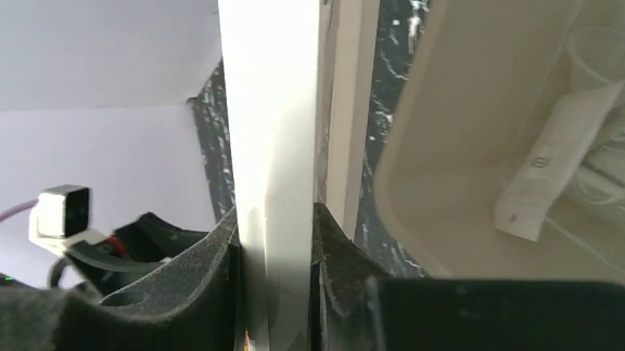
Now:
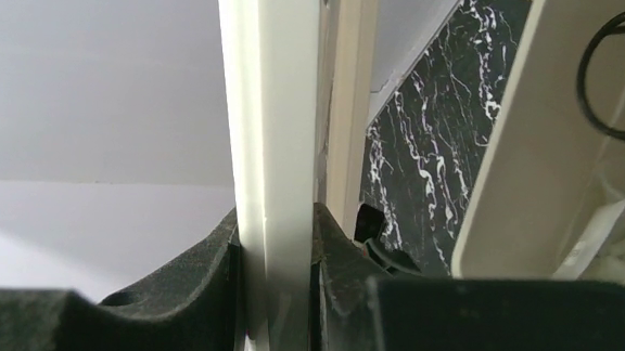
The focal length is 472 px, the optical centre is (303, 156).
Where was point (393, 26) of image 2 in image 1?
out of view
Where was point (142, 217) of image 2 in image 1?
out of view
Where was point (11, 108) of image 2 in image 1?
out of view
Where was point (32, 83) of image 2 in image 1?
out of view
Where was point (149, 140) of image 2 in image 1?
out of view
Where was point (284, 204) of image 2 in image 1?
moved
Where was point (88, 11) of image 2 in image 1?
out of view
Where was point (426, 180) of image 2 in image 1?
hidden
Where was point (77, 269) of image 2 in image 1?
out of view
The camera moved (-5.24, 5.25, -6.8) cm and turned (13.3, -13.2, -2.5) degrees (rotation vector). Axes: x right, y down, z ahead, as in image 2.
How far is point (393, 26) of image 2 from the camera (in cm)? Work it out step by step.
Same point in image 1: out of view, so can't triangulate
Estimated depth ~ 72.3 cm
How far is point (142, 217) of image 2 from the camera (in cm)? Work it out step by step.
Same point in image 1: out of view, so can't triangulate
Estimated depth ~ 101.3 cm
